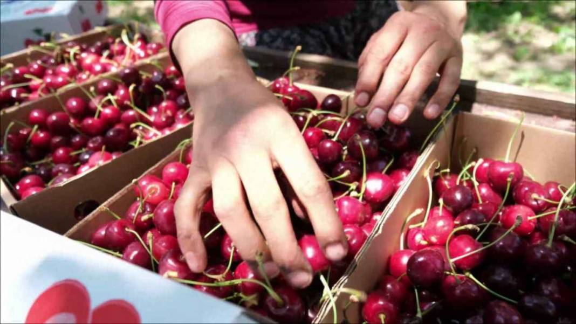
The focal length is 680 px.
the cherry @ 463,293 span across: 0.9 in
